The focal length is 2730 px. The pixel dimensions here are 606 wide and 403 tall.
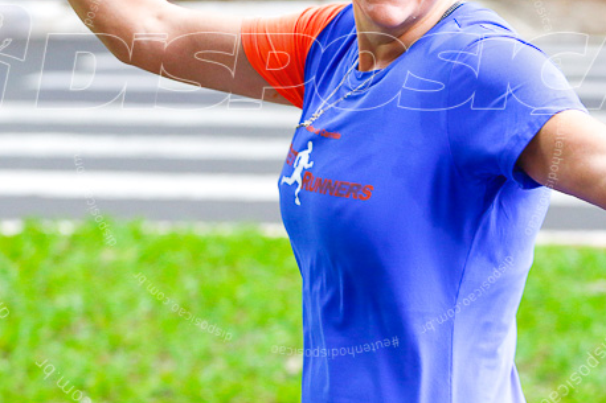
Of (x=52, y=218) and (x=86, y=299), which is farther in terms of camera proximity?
(x=52, y=218)

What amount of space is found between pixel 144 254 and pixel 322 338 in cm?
625

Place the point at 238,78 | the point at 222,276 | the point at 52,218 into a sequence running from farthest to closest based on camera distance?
the point at 52,218 → the point at 222,276 → the point at 238,78

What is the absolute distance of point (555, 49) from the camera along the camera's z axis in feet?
61.6

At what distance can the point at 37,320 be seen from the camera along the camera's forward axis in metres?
9.52

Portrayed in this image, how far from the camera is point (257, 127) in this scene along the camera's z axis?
16.7 m

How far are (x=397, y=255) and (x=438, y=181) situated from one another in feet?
0.45

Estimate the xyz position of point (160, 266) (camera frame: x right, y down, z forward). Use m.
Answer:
(-0.55, 0.25, 10.55)

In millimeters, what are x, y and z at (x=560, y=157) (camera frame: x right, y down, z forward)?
(374, -63, 3967)

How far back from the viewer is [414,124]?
424 cm

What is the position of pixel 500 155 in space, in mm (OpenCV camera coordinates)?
(293, -69, 4049)

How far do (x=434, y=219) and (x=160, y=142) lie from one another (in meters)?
11.7

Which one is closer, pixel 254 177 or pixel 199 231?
pixel 199 231

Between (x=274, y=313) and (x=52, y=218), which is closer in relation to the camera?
(x=274, y=313)

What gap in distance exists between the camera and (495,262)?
4.31 m

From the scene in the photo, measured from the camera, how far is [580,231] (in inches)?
497

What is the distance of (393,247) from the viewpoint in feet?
13.9

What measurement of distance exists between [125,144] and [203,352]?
6.54 metres

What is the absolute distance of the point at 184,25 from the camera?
5.51 meters

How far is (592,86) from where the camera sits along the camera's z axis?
18614 mm

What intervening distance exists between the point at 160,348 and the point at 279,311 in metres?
0.70

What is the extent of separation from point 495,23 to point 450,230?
1.25 feet

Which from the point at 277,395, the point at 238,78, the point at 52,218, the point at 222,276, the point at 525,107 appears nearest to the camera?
the point at 525,107
